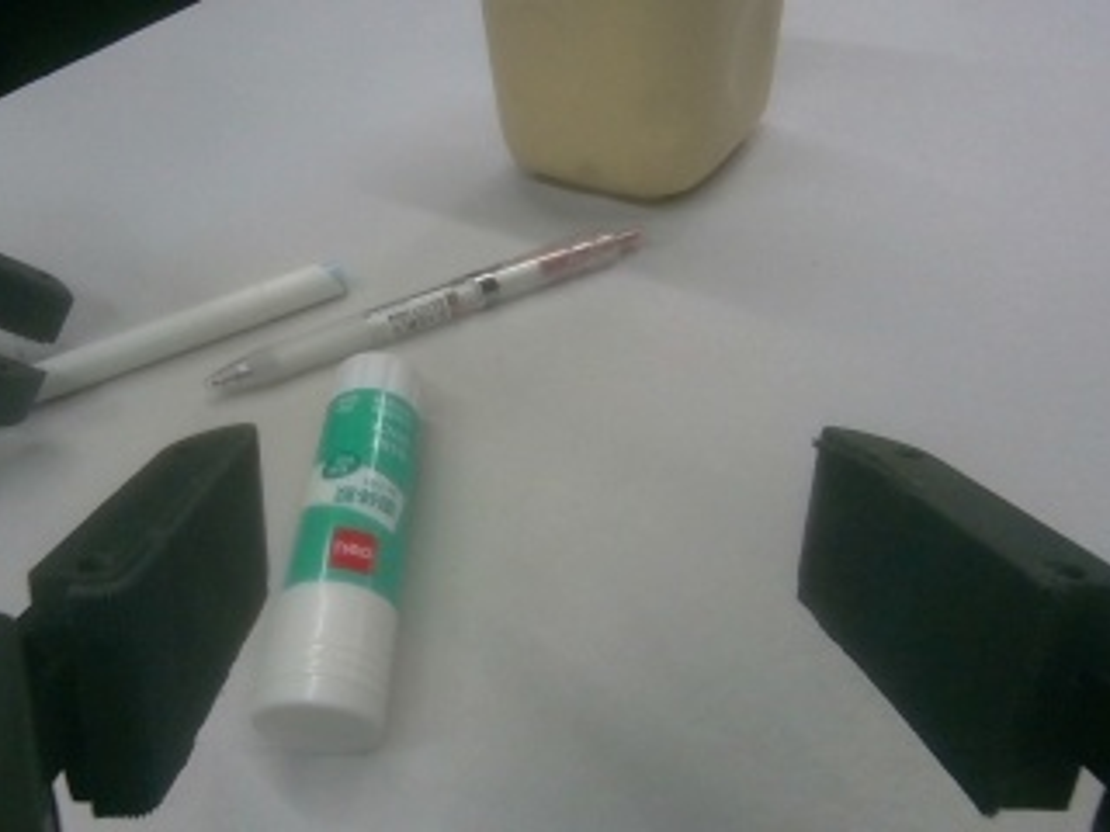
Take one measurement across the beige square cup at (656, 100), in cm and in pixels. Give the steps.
Real size ≈ 9.8 cm
Edge pixels: (497, 100), (768, 100)
Apparent size = 768 - 497 = 271 px
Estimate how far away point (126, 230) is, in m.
0.319
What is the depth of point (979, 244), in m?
0.228
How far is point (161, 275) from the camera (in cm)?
29.1
